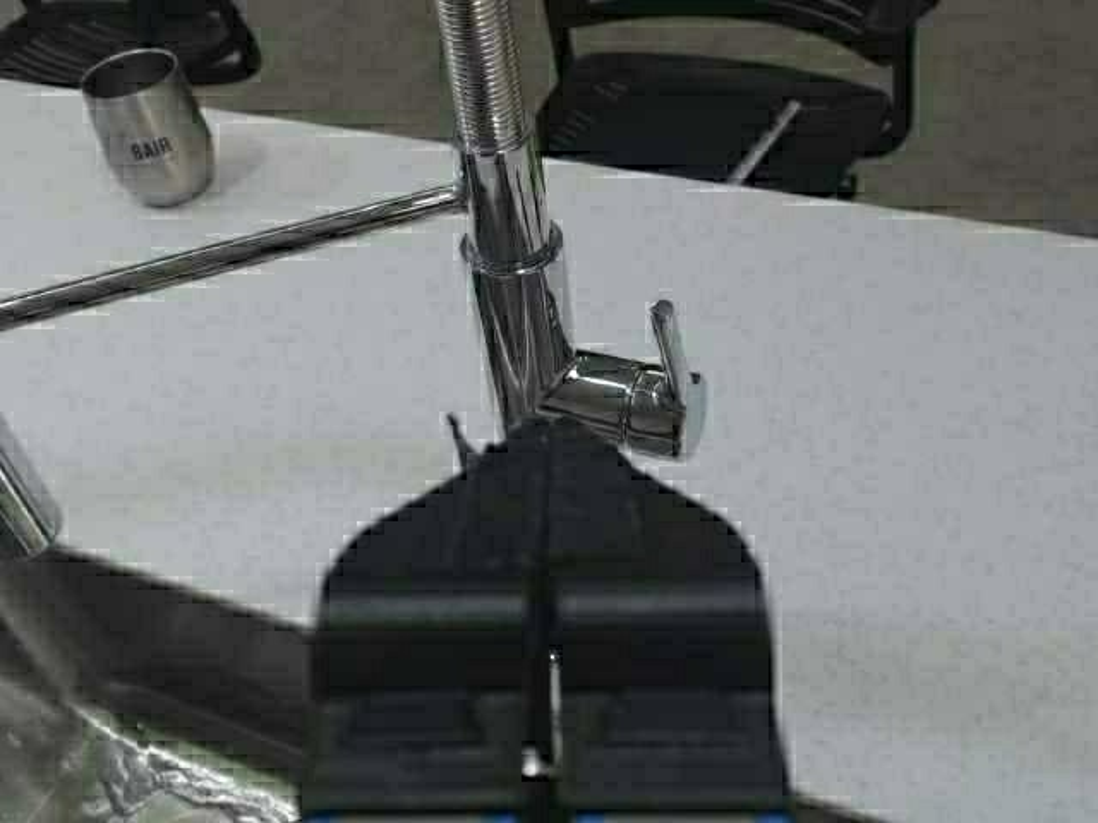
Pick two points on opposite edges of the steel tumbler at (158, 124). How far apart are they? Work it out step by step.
Physical size ≈ 8.2 cm
Opposite edges: (102, 149), (198, 107)
Size in the image = sqrt((198 - 102)^2 + (149 - 107)^2) = 105 px
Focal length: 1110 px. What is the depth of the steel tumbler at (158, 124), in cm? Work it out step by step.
Distance from the camera = focal length * physical size / size in the image = 1110 * 8.2 / 105 = 86.7 cm
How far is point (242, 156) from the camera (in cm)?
99.0
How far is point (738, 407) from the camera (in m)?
0.711
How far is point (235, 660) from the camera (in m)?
0.681
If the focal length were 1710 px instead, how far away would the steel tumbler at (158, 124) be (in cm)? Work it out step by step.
Distance from the camera = focal length * physical size / size in the image = 1710 * 8.2 / 105 = 133.5 cm
